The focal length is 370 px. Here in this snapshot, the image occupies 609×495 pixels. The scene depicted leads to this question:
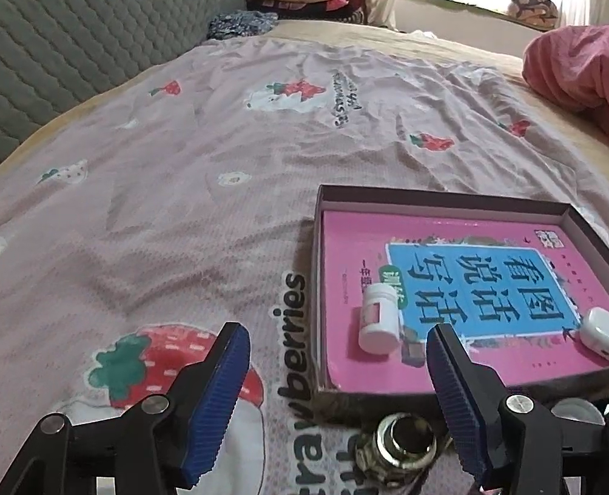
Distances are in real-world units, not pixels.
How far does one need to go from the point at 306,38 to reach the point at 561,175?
3.444ft

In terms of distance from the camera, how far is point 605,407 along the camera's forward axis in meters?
0.19

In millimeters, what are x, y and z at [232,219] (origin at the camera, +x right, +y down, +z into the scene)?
(-70, -26, 356)

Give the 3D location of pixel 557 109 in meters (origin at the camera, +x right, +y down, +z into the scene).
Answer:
(0.724, -0.398, 0.847)

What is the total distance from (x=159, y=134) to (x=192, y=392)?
48.4 centimetres

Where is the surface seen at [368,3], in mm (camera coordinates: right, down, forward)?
(399, -1657, 2128)

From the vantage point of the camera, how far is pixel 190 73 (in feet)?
2.28

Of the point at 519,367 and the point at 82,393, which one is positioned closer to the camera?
the point at 82,393

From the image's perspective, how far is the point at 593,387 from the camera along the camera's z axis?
8.11 inches

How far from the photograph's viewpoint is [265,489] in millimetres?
174

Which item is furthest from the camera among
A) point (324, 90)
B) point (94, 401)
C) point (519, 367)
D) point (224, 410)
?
point (324, 90)

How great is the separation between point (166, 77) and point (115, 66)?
0.17 meters

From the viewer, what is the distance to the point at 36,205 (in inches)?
13.45

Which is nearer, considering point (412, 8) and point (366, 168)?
point (366, 168)

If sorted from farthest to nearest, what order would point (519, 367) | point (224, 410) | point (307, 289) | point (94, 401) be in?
point (307, 289) → point (519, 367) → point (94, 401) → point (224, 410)

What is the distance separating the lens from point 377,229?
36.1 cm

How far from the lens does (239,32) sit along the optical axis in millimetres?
1202

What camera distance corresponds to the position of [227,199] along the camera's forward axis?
38.2 centimetres

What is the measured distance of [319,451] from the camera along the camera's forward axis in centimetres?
19.4

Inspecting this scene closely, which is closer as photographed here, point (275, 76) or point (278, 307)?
point (278, 307)

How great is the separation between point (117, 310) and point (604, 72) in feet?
3.46

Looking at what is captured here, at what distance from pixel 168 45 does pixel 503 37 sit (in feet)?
8.91

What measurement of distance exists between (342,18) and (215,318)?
1.92 meters
